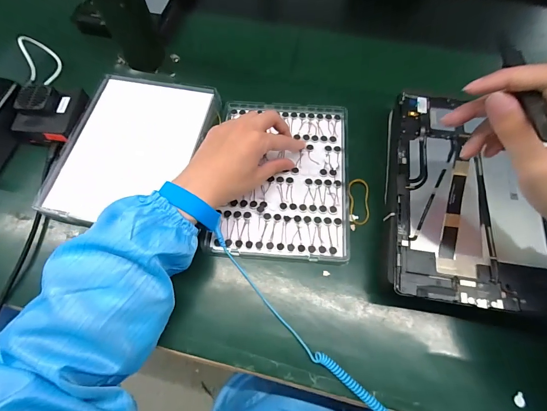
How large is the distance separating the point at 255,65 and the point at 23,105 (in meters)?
0.352

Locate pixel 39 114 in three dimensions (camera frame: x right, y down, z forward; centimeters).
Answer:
(-30.2, -11.7, 38.9)

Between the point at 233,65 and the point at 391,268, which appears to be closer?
the point at 391,268

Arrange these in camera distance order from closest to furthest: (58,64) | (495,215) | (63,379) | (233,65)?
(63,379), (495,215), (58,64), (233,65)

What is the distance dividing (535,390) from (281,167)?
33.1 centimetres

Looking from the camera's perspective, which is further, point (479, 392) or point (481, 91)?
point (479, 392)

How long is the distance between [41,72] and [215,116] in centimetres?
26.0

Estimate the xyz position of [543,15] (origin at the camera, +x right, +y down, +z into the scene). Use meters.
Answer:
(0.522, -0.367, 0.583)

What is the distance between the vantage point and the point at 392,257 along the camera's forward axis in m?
0.295

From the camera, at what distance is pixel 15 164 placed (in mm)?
427

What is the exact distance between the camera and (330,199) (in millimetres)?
366

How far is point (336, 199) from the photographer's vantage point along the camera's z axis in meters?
0.365

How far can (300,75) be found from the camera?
55.1 cm

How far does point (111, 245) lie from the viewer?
256 mm

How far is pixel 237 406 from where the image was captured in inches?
17.40

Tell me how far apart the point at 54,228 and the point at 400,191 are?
408 millimetres

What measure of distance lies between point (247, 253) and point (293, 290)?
0.065 meters

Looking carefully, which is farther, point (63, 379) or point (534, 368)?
point (534, 368)

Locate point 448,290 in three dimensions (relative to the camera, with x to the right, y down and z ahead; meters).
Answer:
(0.161, 0.078, 0.278)

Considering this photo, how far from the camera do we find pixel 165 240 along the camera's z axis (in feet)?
0.870

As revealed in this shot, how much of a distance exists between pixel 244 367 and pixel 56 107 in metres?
0.397

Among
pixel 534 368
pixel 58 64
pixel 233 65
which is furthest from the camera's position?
pixel 233 65

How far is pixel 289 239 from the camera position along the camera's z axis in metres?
0.347
